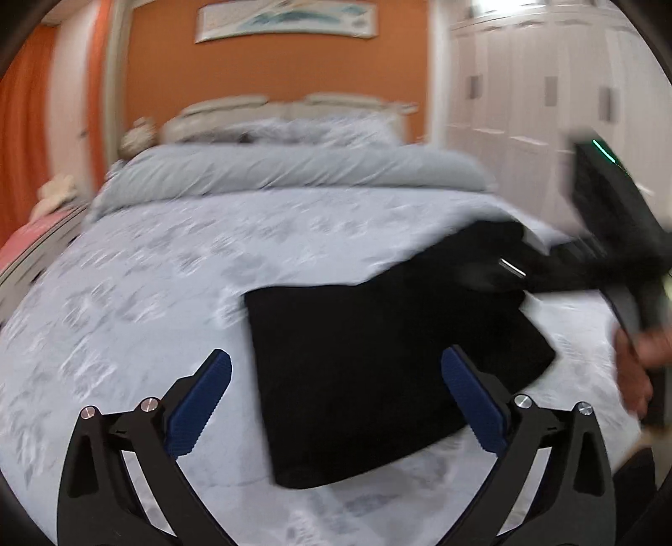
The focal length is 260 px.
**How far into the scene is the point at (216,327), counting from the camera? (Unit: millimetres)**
About 303 mm from the camera.

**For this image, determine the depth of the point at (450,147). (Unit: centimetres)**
Its depth is about 208.1 cm.

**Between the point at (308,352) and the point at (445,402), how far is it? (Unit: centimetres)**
Best guess: 14.5 cm.

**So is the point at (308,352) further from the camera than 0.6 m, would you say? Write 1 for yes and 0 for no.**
0

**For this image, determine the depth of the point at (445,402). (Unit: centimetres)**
About 20.1 cm from the camera.

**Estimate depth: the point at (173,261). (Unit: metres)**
I'd say 0.438 m.

